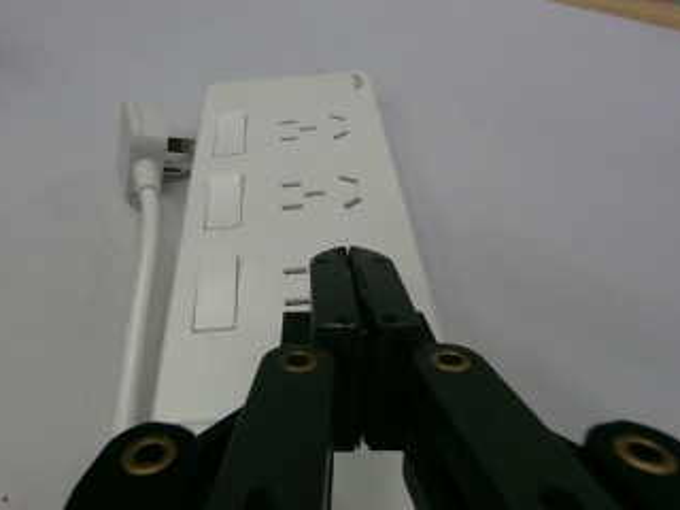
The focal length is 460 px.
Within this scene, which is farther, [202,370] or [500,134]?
[500,134]

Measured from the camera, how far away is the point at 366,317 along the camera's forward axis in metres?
0.08

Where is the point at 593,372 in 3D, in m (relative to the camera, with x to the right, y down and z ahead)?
(0.084, 0.039, 0.159)

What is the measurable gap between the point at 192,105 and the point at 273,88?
0.07 metres

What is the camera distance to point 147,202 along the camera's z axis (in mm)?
185

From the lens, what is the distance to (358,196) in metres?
0.18

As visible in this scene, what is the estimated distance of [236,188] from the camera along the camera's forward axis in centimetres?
18.2

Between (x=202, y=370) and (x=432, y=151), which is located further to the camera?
(x=432, y=151)

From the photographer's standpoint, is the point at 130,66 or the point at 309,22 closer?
the point at 130,66

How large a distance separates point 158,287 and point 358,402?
0.13 meters

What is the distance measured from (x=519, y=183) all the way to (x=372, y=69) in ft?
0.42

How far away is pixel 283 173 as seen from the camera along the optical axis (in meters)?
0.19

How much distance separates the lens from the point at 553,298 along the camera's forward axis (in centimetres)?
17.8

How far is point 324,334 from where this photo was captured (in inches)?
3.08

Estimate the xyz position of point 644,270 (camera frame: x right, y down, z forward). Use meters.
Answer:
(0.118, 0.006, 0.186)

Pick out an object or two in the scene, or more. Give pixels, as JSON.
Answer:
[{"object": "cable", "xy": [139, 309]}]

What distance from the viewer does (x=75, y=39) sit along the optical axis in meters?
0.33

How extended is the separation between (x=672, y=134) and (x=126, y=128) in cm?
26.6
